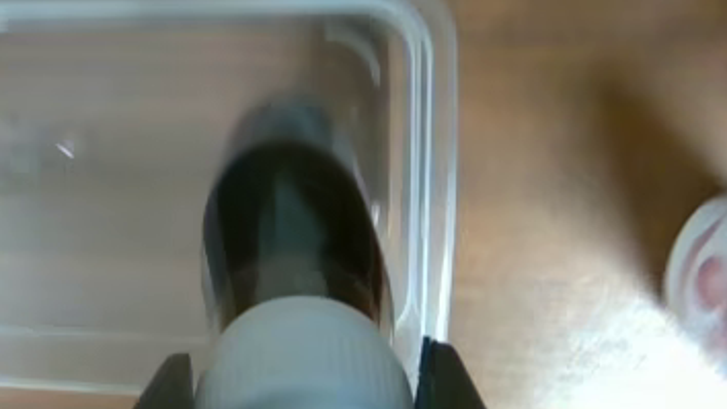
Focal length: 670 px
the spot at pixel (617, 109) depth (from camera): 11.5 inches
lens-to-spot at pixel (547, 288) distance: 12.4 inches
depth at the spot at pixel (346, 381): 3.2 inches
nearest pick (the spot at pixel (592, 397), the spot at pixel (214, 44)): The spot at pixel (214, 44)
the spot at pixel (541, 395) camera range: 13.0 inches
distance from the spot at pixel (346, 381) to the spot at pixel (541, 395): 10.6 inches
